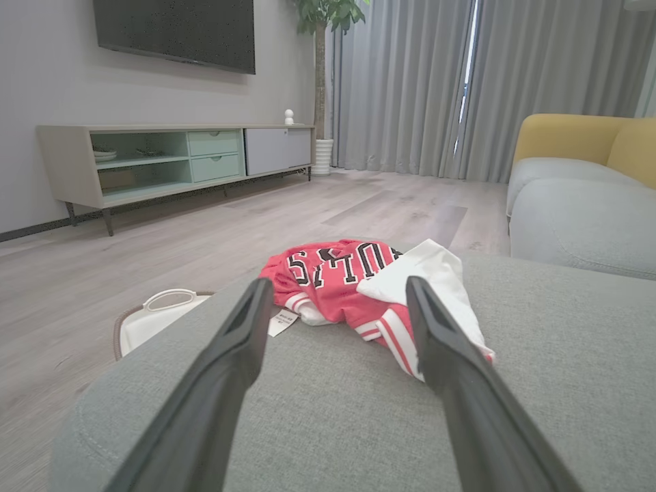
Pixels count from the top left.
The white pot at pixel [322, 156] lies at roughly 342 cm from the camera.
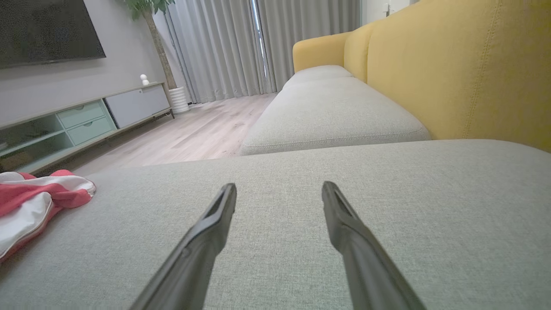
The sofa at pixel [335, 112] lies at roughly 68 cm from the camera.
